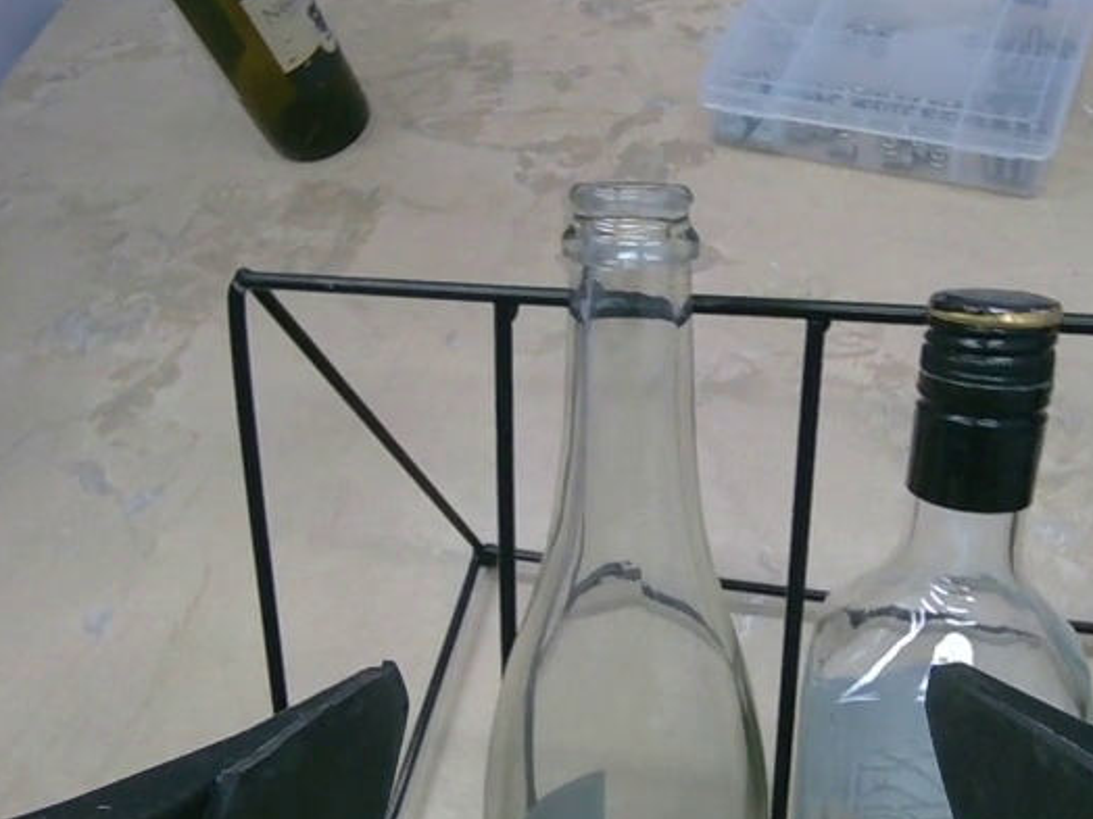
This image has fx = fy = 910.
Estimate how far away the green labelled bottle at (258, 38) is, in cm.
55.7
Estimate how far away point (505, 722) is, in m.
0.24
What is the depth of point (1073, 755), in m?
0.09
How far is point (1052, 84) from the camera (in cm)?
48.0
